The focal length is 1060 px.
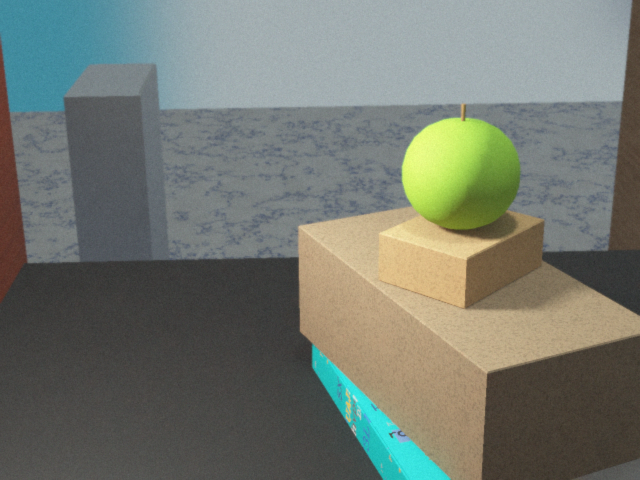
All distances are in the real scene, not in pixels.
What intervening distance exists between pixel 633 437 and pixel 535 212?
2839 millimetres

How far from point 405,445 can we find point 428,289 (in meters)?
0.093

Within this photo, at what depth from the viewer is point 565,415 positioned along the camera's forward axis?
1.871ft

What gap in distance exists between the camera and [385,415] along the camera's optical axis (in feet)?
2.152

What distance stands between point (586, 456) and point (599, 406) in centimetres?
3.1

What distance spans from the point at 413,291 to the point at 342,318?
78 millimetres

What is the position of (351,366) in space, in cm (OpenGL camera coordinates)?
(2.0, -8.2, -69.0)

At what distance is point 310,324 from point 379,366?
10.4 cm

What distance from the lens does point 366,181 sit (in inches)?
145.47

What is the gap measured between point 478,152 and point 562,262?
0.375 metres

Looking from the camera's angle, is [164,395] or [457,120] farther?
[164,395]

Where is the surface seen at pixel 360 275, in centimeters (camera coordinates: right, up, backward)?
(2.5, -2.2, -65.5)

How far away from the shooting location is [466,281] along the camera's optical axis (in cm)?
59.9

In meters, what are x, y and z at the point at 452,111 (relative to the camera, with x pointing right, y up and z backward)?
(0.571, 0.553, -4.577)

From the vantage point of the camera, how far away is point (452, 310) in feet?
1.983

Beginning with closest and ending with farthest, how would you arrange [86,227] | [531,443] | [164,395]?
1. [531,443]
2. [164,395]
3. [86,227]

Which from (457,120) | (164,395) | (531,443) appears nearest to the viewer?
(531,443)

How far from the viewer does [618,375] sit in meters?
0.578

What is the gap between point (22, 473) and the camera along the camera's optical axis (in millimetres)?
646

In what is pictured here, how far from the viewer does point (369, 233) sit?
28.31 inches

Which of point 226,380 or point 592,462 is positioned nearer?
point 592,462

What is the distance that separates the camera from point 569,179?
12.117 ft

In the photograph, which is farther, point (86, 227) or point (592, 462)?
point (86, 227)
